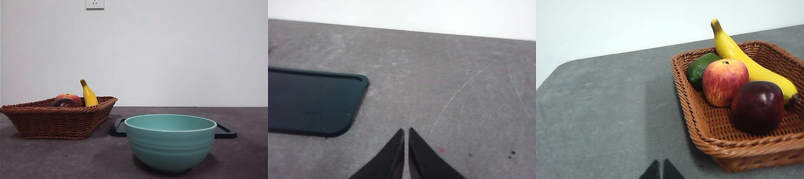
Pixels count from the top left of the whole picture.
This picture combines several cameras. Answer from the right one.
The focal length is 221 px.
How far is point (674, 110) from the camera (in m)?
0.38
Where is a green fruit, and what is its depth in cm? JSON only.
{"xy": [699, 68], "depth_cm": 38.2}
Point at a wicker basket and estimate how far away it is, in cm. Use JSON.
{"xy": [736, 151], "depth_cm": 20.4}
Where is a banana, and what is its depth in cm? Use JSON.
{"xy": [750, 63], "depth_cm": 36.9}
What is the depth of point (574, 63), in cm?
68.3
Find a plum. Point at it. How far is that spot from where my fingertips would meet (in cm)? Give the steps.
Where the fingertips would meet: at (663, 166), depth ≈ 12.3 cm
Plum: at (756, 105), depth ≈ 27.1 cm
Ahead = object depth − fingertip depth = 27.1 − 12.3 = 14.8 cm
Right of the fingertips ≈ 11.5 cm
Down from the fingertips ≈ -3.8 cm
Straight-line distance = √(ahead² + right² + down²) = √(14.8² + 11.5² + (-3.8)²) = 19.1 cm
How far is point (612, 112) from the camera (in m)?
0.40
